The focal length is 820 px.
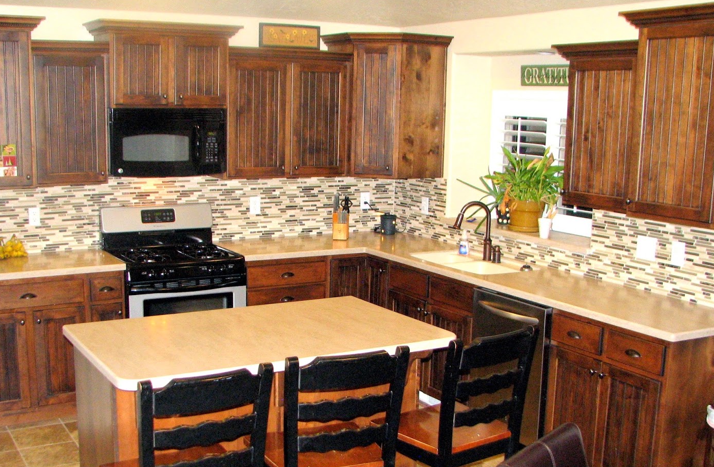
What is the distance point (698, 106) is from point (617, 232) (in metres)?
1.01

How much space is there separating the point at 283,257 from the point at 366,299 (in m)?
0.69

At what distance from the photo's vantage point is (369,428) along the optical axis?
270cm

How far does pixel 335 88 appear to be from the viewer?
5.66 meters

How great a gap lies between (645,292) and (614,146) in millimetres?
790

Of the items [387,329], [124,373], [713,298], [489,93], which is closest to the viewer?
[124,373]

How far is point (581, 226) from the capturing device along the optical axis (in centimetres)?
516

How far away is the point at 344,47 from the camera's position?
5.68 meters

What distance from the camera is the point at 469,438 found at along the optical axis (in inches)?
118

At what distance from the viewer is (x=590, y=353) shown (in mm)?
3890

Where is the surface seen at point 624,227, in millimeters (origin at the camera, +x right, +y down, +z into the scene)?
(1451, -32, 4456)

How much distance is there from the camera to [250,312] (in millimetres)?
3647

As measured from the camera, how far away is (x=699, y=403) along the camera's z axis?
369 centimetres

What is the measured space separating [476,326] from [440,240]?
1.35m

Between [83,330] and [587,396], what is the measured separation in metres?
2.34

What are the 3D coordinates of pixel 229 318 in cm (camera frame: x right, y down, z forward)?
(-55, 37, 351)

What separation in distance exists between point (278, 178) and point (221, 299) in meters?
1.13

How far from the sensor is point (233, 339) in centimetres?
317

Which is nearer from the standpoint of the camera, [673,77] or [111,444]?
[111,444]

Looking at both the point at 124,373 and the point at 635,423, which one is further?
the point at 635,423

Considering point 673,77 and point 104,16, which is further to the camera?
point 104,16

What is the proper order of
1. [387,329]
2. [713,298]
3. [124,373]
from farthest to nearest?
[713,298], [387,329], [124,373]

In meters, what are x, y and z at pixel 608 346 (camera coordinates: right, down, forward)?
(1.17, 0.52, 3.79)
